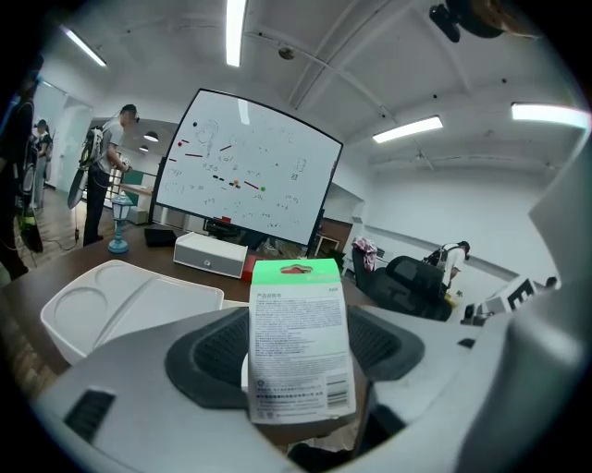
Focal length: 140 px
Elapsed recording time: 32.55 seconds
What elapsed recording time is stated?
32.55 seconds
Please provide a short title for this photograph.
Robot Gripper in a Whiteboard-Equipped Workspace
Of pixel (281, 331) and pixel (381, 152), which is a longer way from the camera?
pixel (381, 152)
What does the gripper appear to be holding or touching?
A white and green package
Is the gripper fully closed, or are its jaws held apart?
Jaws held apart
